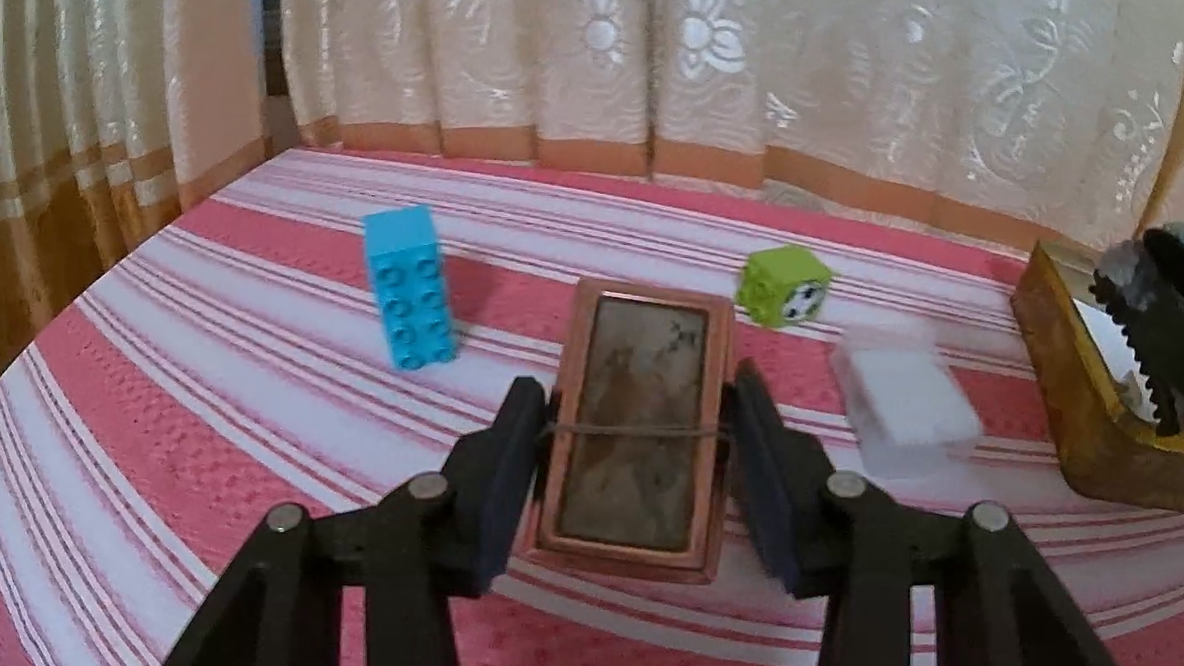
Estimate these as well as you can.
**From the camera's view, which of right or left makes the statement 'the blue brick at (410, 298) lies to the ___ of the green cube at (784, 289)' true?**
Left.

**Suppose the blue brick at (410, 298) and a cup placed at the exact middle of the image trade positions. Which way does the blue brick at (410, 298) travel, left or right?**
Right.

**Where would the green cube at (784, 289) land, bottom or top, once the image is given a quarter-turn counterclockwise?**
Top.

